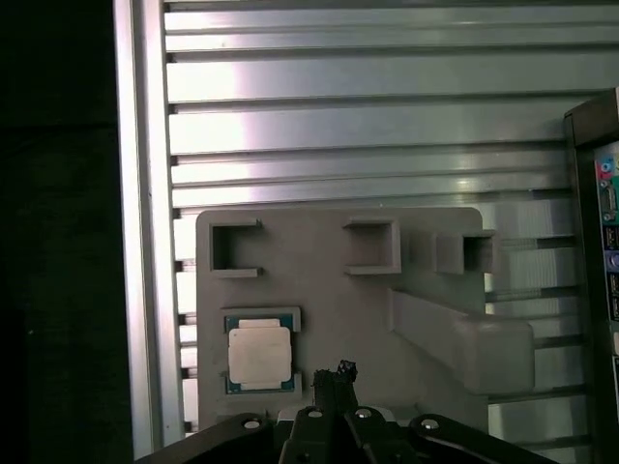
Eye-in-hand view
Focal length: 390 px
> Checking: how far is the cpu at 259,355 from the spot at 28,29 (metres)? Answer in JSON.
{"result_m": 1.324}
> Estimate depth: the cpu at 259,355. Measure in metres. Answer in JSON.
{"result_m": 0.267}
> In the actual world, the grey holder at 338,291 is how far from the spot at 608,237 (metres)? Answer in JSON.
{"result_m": 0.206}
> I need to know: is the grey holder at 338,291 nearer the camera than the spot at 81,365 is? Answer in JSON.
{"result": true}
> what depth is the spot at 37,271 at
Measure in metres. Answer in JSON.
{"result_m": 1.086}
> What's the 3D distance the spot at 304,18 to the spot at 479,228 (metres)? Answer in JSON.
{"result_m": 0.214}
